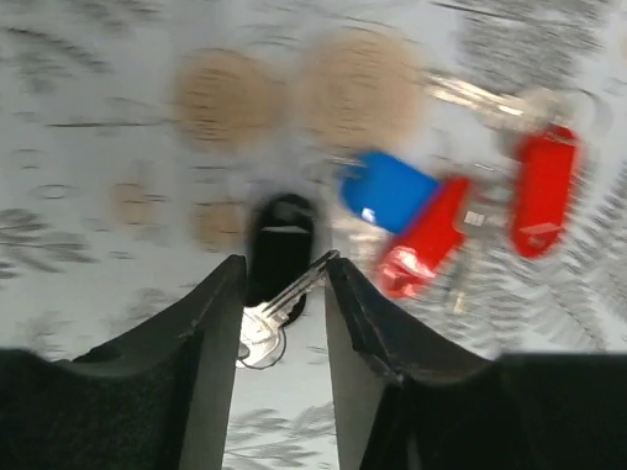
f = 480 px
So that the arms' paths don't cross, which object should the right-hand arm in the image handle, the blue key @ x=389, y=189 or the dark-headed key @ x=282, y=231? The blue key
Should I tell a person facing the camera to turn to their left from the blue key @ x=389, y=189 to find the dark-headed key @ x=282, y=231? No
